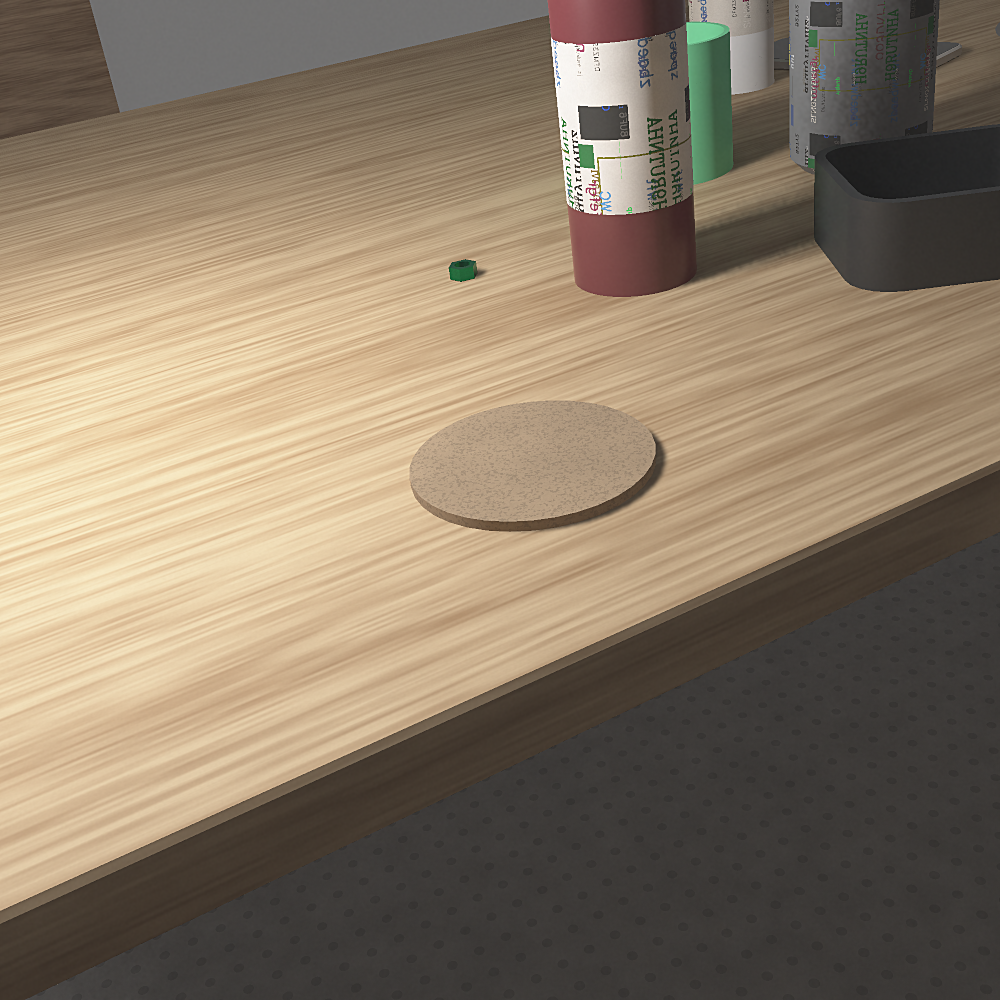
Prompt: Is the separation between the nut seen at (x=463, y=270) and the camera under 37 cm? Answer in JSON.
Response: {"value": false}

Prompt: So how far away from us is point (x=719, y=52) in this picture? In centimeters, please. Answer in JSON.
Response: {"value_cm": 69.3}

Prompt: How far is the coaster seen at (x=532, y=465) from me, looking through this camera? In centimeters, please. Answer in JSON.
Response: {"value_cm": 44.4}

Prompt: Find the distance between point (x=678, y=122) and the camera. In centimeters, please. Answer in JSON.
Response: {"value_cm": 55.0}

